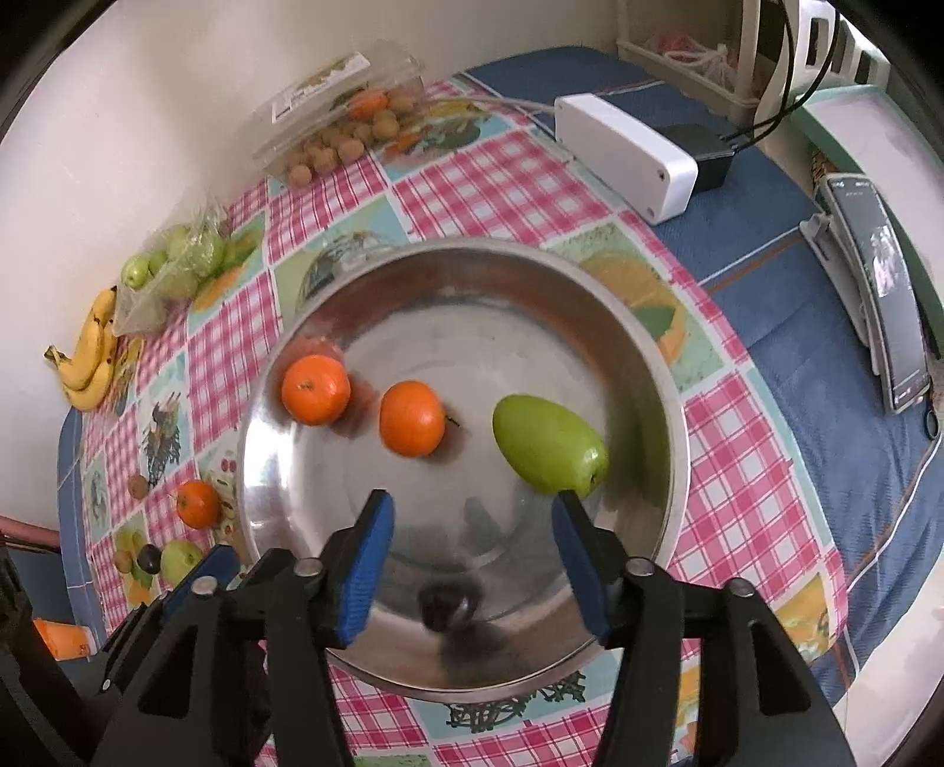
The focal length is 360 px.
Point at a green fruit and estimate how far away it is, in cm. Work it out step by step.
Pixel: (552, 448)
Edges: (501, 400), (594, 489)
Size in pixels = sqrt((594 - 501)^2 + (489 - 400)^2) = 129 px
Real size ≈ 5.5 cm
Distance = focal length * real size / size in pixels = 360 * 5.5 / 129 = 15.3 cm
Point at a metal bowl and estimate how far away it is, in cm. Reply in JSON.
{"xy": [483, 320], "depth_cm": 19.6}
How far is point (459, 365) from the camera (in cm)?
19.6
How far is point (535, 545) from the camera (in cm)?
16.1
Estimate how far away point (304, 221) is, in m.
0.265
